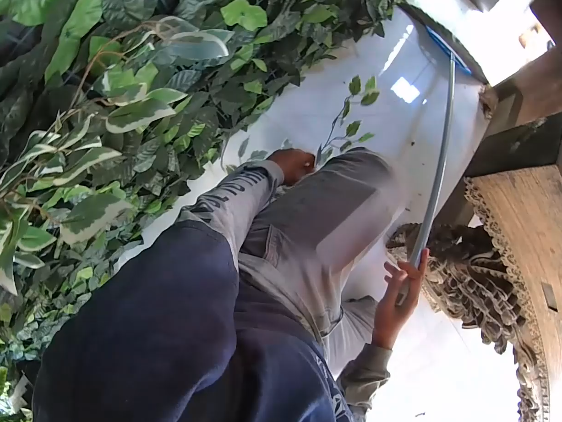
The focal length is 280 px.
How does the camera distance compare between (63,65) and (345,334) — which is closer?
(63,65)

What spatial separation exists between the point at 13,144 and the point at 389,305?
54.9cm

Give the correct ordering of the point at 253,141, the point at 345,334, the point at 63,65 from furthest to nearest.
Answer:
1. the point at 253,141
2. the point at 345,334
3. the point at 63,65

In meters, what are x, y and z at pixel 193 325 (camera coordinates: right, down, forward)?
(-0.044, 0.061, 0.135)

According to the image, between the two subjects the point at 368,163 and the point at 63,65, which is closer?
the point at 63,65

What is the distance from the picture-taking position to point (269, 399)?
5.31 inches

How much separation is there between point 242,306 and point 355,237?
0.207 m

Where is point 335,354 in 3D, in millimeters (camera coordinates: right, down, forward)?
(121, 279, 507)

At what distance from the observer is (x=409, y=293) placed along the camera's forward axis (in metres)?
0.413

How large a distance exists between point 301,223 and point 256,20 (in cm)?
32.5

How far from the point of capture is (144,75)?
0.985 feet

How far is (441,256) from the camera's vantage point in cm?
47.2

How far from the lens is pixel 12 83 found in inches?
5.65

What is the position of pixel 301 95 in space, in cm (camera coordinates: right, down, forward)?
(7.5, -34.5, 80.2)

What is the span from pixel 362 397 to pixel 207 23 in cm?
58.1

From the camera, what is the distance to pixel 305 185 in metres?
0.454

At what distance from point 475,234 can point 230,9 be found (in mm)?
525

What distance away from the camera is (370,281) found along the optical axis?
74.5cm

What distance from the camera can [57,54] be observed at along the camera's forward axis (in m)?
0.169

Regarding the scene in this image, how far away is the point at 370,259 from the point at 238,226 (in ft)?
1.641

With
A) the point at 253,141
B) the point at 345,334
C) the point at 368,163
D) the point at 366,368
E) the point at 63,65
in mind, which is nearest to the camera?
the point at 63,65

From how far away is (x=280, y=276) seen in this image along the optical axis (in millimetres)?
401

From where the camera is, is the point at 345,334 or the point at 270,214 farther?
the point at 345,334
